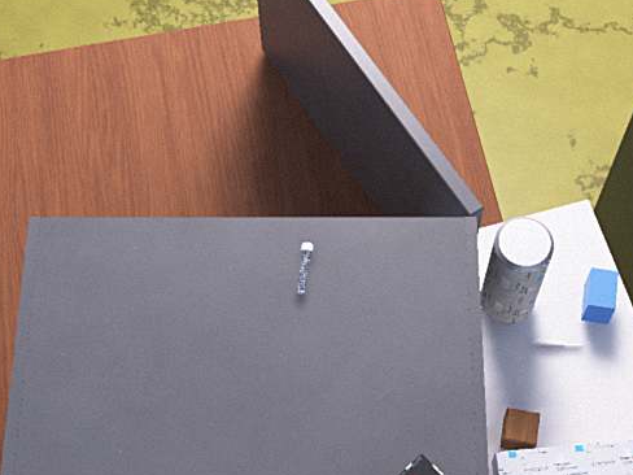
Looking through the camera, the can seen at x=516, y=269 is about 1.12 metres away.
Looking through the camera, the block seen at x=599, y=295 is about 1.21 metres away.
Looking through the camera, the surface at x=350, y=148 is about 1.26 metres away.
